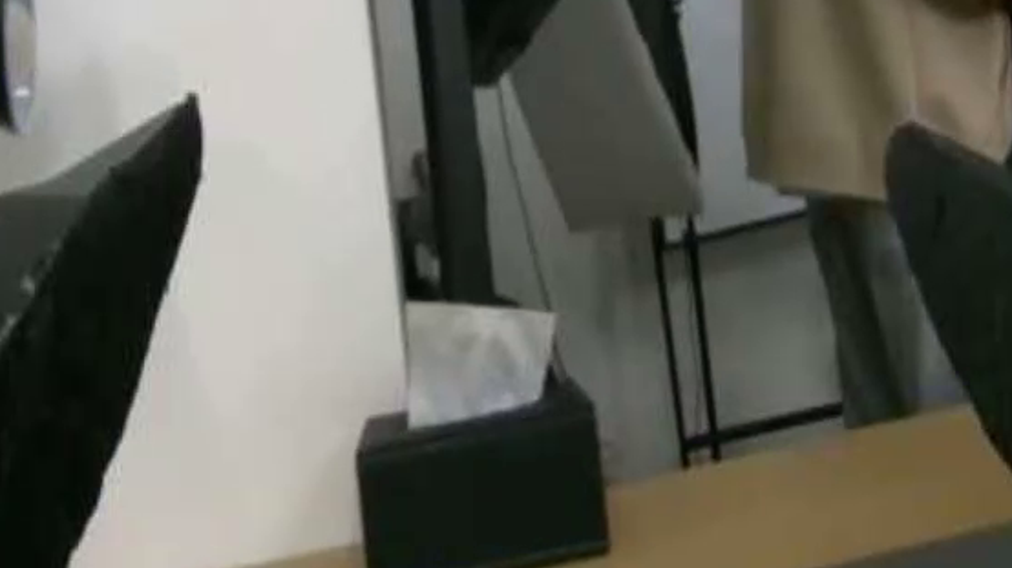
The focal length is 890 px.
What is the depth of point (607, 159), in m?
2.018
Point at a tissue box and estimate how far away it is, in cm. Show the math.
Location: (494, 495)
Edge pixels: (363, 511), (600, 459)
Span in the image = √((600 − 363)² + (511 − 459)²) = 243 px
Real span ≈ 19.4 cm
Depth = focal length × real span ÷ span in the image = 890 × 19.4 ÷ 243 = 71.1 cm
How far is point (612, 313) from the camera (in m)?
2.943
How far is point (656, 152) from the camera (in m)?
1.897
